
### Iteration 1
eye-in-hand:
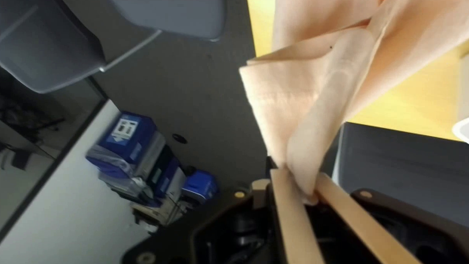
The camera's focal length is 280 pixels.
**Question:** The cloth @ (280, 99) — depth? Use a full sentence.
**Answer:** The distance between the camera and the cloth @ (280, 99) comes out to 0.15 meters.

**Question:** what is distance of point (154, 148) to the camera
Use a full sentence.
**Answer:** The camera sees point (154, 148) at a depth of 4.14 meters.

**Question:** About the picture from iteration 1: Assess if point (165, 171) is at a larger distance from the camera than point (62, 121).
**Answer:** No.


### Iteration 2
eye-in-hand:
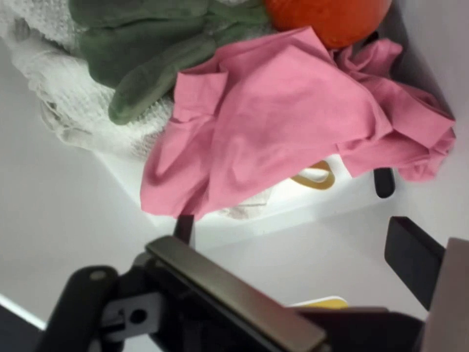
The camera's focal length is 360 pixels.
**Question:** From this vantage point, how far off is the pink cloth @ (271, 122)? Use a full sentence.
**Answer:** The pink cloth @ (271, 122) appears at a camera distance of 0.23 meters.

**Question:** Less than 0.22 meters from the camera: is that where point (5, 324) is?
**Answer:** No.

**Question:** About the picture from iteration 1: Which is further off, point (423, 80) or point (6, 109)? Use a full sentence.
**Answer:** From the camera's viewpoint, the farther of point (423, 80) and point (6, 109) is point (6, 109).


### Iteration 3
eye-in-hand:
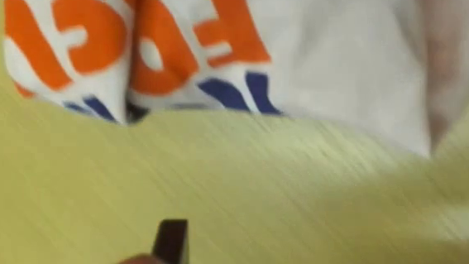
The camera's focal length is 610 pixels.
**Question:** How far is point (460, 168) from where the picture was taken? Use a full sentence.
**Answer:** The distance between the lens and point (460, 168) is 0.25 meters.

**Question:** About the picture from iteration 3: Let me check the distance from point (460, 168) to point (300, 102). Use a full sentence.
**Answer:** A string stretched from point (460, 168) to point (300, 102) would measure 0.11 meters.

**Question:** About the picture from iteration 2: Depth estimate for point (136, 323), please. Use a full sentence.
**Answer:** Point (136, 323) is at a depth of 0.11 meters.


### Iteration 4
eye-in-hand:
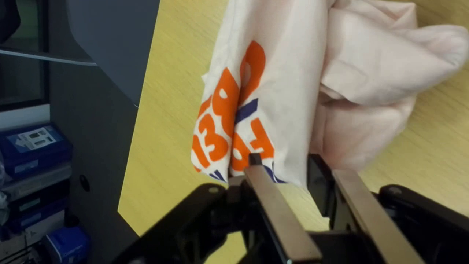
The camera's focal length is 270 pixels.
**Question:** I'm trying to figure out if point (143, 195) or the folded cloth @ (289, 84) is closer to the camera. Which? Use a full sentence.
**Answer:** Depth-wise, of point (143, 195) and the folded cloth @ (289, 84), the nearer is the folded cloth @ (289, 84).

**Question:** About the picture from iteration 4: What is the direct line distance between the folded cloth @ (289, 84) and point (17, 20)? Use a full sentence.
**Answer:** The segment joining the folded cloth @ (289, 84) and point (17, 20) has a length of 1.01 meters.

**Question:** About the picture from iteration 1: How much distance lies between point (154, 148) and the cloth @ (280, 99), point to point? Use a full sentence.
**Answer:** The cloth @ (280, 99) lies at a distance from point (154, 148) of about 4.18 meters.

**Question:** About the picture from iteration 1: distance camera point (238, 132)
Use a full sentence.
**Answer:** Point (238, 132) is at a depth of 3.18 meters.

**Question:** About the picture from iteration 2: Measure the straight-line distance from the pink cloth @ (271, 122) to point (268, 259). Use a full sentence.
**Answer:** Measured point to point, the pink cloth @ (271, 122) and point (268, 259) are 0.22 meters apart.

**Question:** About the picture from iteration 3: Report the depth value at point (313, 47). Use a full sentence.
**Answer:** The depth of point (313, 47) is 0.16 meters.

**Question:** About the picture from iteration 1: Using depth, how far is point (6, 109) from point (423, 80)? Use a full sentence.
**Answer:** In the real scene, point (6, 109) and point (423, 80) are separated by 5.69 meters, point to point.

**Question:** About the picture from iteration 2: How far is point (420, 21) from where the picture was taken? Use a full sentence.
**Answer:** Looking through the camera, point (420, 21) is about 0.23 meters away.

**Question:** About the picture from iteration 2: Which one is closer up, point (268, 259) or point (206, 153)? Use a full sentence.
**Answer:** The nearer to the camera, of point (268, 259) and point (206, 153), is point (206, 153).

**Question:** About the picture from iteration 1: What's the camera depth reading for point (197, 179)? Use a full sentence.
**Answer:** The distance between the lens and point (197, 179) is 4.75 meters.

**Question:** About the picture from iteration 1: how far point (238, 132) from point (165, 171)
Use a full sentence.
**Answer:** Between point (238, 132) and point (165, 171), the distance is 1.85 meters.

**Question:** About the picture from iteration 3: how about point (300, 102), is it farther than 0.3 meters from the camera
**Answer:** No.

